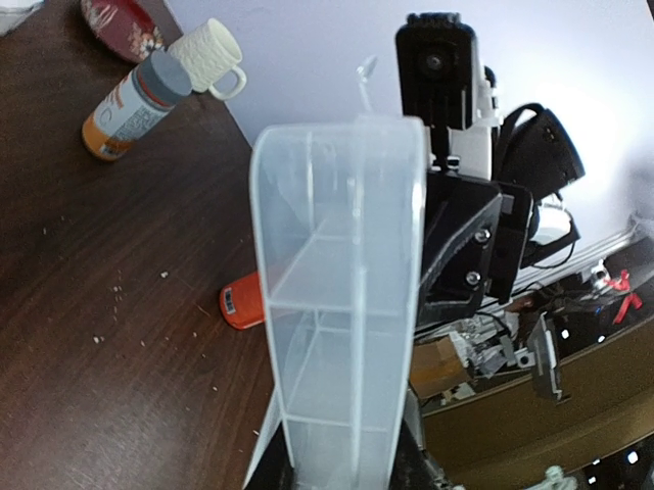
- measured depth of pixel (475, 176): 0.169 m
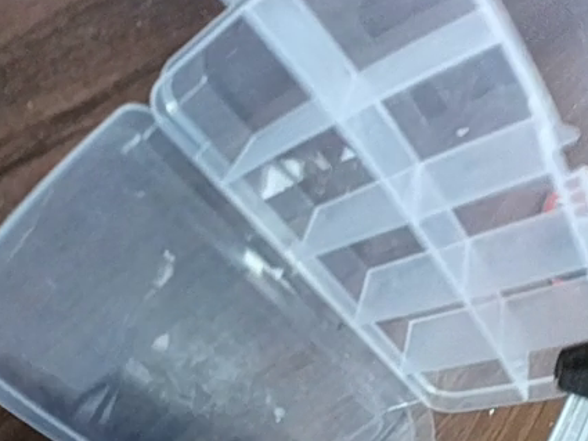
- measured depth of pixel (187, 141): 0.101 m
